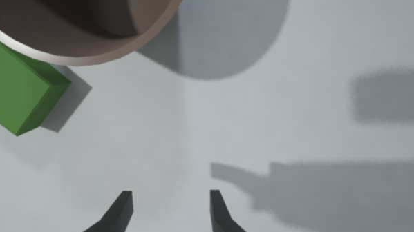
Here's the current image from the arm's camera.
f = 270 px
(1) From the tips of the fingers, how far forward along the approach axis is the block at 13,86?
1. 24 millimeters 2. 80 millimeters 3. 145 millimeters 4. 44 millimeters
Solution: 4. 44 millimeters
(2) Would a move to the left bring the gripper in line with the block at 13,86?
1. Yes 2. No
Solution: 1. Yes
